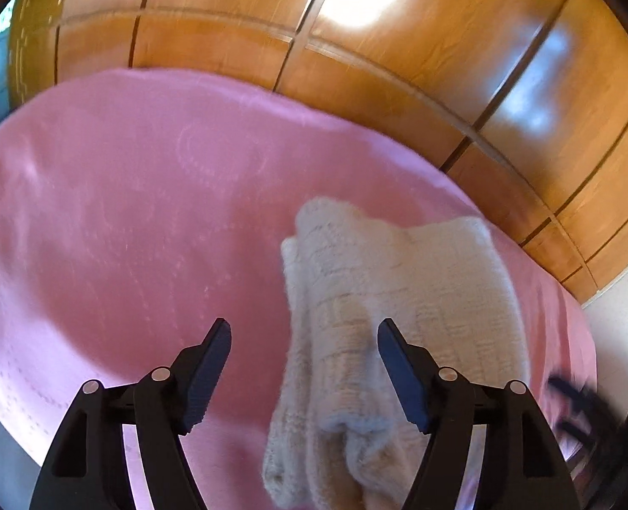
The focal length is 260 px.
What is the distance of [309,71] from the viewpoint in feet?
1.392

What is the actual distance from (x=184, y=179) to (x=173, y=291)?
0.394 ft

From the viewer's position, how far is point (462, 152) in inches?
19.36

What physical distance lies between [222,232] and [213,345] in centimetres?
13.3

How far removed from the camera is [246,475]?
0.107 metres

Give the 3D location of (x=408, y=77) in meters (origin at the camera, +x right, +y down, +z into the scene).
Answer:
(0.188, -0.349, 0.402)

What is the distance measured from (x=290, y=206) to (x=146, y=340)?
182mm

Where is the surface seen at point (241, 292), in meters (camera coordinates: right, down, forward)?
(-0.052, 0.027, 0.181)

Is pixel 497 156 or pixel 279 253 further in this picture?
pixel 497 156

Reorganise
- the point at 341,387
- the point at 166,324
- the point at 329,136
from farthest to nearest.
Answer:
the point at 329,136 → the point at 166,324 → the point at 341,387

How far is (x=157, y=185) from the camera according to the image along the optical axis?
20.3 cm

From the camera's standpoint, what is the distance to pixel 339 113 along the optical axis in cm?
48.5

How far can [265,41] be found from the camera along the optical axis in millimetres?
378

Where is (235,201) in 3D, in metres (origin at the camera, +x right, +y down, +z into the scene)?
(-0.073, -0.050, 0.233)

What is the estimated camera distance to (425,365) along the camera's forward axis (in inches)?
3.22

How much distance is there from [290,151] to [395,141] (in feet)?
0.903

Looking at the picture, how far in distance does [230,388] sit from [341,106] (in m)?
0.524

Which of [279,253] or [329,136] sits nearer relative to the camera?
[279,253]

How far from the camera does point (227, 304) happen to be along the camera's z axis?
0.170 m

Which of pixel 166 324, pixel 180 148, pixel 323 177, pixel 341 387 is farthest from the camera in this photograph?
pixel 323 177

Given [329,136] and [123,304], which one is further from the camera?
[329,136]

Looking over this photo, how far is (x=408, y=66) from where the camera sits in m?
0.385

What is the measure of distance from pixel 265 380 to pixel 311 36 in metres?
0.539
